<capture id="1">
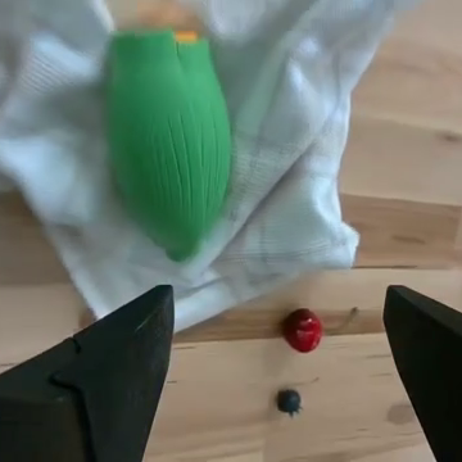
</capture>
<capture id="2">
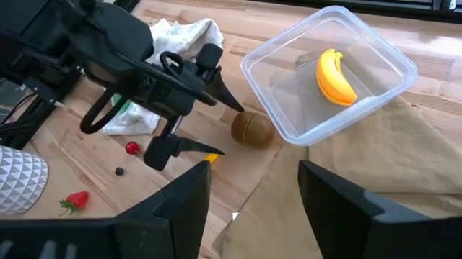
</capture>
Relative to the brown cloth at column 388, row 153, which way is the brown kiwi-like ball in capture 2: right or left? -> left
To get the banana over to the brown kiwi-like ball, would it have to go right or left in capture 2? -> left
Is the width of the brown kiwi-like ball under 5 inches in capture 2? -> Yep
